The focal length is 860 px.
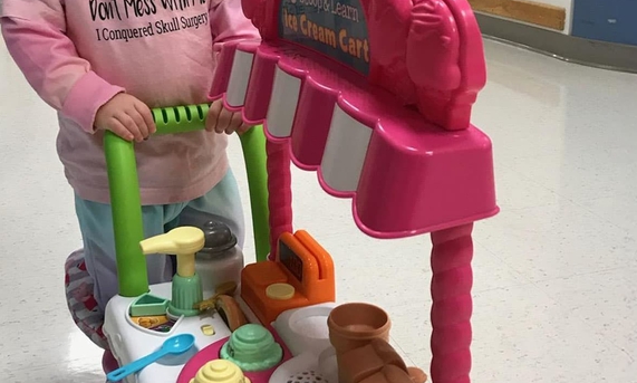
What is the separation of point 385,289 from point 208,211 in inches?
20.3

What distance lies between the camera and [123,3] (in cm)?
99

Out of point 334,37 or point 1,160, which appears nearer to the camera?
point 334,37

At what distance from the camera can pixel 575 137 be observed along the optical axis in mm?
2492

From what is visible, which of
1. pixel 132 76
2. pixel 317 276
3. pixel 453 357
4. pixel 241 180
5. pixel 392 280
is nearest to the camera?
pixel 453 357

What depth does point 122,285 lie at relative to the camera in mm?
912

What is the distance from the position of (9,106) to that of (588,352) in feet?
6.89

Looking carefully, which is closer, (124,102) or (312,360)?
(312,360)

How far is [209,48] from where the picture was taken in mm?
1056

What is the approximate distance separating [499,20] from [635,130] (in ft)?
5.42

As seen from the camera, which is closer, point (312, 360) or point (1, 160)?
point (312, 360)

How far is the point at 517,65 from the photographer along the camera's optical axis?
354cm

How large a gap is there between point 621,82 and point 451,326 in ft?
9.31

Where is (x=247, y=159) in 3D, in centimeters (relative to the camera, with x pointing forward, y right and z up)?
(99, -8, 4)

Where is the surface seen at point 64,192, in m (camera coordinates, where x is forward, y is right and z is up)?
(2.03, -0.61, 0.00)

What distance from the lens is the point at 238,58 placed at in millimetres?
838

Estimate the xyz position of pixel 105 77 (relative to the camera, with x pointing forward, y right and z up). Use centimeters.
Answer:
(101, -25, 14)

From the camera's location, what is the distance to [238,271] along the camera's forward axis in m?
0.93

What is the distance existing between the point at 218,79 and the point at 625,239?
116 cm

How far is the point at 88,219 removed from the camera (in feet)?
3.49

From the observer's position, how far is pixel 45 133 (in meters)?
2.51

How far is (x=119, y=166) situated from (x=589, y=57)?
304 cm

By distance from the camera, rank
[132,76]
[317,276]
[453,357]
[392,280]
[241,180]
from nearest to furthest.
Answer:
[453,357] < [317,276] < [132,76] < [392,280] < [241,180]
